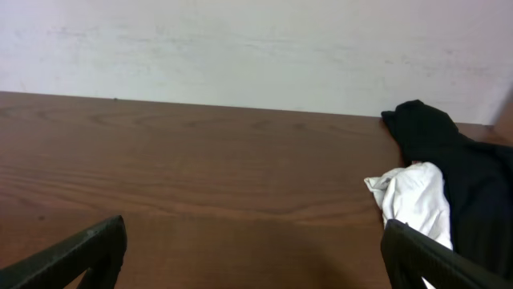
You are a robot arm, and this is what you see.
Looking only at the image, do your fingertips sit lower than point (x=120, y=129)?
Yes.
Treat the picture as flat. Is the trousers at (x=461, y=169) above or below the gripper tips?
The trousers at (x=461, y=169) appears above the gripper tips in the picture.
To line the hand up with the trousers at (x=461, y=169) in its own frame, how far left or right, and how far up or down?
It's 11.0 inches right and 4.2 inches down in the gripper's frame.
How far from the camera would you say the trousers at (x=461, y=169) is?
Approximately 13.8 inches.
